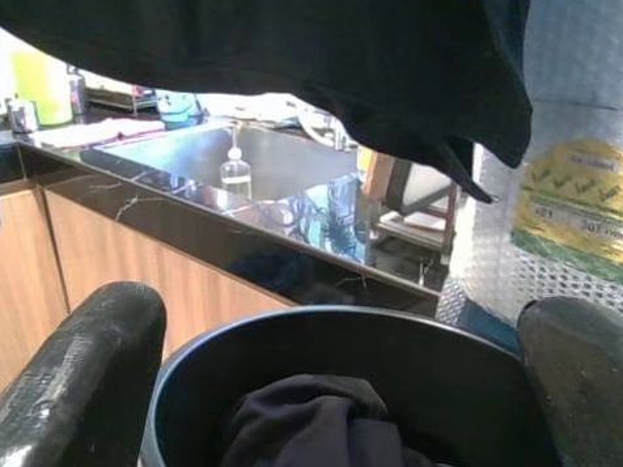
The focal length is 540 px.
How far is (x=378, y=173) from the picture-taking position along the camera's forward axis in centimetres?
62.1

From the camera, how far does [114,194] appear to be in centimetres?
96.8

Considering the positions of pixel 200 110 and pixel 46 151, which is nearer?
pixel 46 151

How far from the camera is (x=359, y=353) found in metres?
0.47

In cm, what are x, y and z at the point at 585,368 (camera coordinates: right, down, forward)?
(4.1, 2.0, 7.8)

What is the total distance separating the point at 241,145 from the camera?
131.8 cm

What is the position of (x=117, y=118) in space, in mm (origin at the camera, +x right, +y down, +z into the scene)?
(-491, -290, 1320)

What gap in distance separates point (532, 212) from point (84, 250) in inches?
39.20

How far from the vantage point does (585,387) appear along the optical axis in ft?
0.26

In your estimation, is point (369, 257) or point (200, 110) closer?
point (369, 257)

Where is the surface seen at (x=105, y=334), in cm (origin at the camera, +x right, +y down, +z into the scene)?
(-2.9, 1.4, 7.2)

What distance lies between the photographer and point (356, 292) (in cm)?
64.9

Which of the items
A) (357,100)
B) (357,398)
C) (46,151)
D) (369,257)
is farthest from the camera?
(46,151)

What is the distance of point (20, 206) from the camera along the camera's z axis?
3.891 ft

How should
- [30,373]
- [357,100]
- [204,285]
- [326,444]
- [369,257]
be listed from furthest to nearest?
[204,285], [369,257], [326,444], [357,100], [30,373]

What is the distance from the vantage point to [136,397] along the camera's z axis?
0.264 feet

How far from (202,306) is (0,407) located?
859mm

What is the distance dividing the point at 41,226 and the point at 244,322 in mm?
998

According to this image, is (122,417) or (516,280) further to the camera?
(516,280)

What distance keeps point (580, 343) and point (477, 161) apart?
32.4 centimetres

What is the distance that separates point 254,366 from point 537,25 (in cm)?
32.2

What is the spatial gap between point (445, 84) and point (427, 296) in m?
0.37

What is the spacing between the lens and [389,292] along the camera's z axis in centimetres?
61.2
